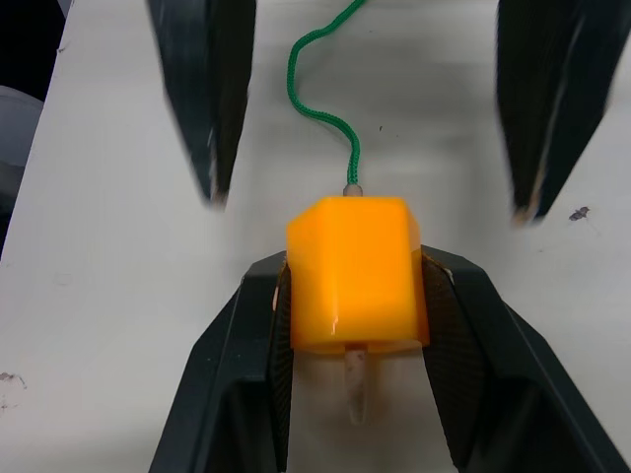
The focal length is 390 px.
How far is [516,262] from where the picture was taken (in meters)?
0.10

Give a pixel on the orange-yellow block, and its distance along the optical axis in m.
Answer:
(355, 270), 0.076 m

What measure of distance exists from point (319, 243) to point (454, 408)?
4.0cm

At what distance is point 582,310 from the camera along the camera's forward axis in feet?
0.31

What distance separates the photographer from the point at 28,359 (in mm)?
90

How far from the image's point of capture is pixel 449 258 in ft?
0.27

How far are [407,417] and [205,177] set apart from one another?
65 mm

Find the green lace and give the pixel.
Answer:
(336,122)

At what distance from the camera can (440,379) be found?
0.08m

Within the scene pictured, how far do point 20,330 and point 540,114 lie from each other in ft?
0.40

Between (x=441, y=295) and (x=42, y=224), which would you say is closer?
(x=441, y=295)

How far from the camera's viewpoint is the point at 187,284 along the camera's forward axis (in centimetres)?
9.8

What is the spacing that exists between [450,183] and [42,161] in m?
0.12

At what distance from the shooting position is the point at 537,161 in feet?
0.22

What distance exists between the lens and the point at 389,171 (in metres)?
0.11

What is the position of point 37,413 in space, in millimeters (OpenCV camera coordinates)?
(-62, 40, 85)

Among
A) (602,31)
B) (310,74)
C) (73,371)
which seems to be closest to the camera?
(602,31)

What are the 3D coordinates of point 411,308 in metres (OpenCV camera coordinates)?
(0.018, 0.014, 0.074)

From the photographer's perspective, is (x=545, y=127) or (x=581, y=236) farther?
(x=581, y=236)
